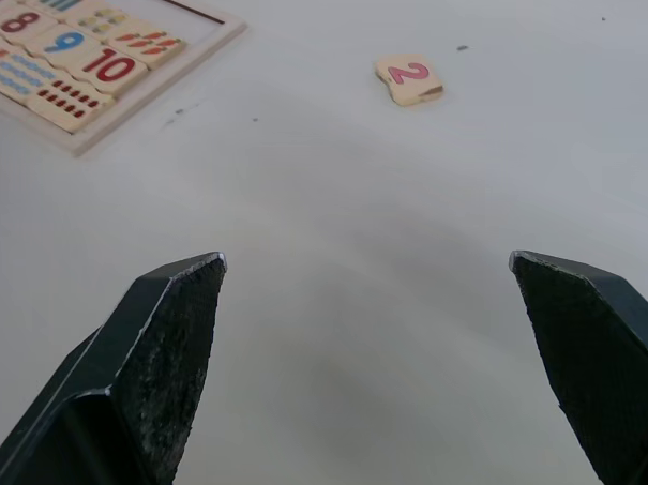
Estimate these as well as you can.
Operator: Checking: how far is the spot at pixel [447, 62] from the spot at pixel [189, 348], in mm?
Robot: 215mm.
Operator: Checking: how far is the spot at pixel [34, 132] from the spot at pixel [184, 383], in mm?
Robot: 184mm.
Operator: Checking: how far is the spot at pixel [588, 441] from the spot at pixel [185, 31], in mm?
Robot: 265mm.
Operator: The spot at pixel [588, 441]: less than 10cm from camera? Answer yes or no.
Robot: Yes.
